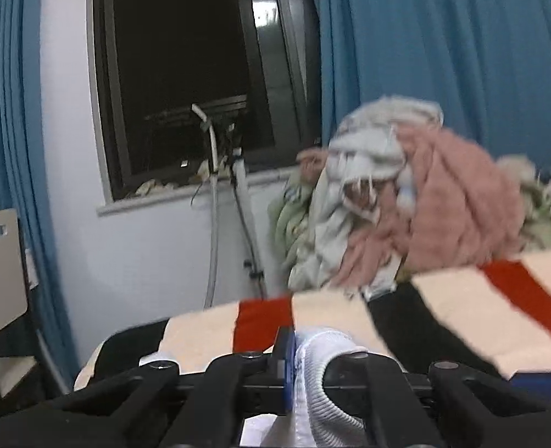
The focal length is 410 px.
The image puts the spot at pixel x=377, y=341 at a depth of 0.52 meters.
The image puts the metal stand seen at x=214, y=221 at a depth of 1.51 meters.
The image puts the spot at pixel x=375, y=20 at a depth of 1.64 meters.
The image puts the spot at pixel x=9, y=2 at a depth of 1.43 meters.
The image puts the spot at pixel x=412, y=5 at a depth of 1.66 meters.
The image puts the spot at pixel x=274, y=105 at a depth of 1.86 meters.
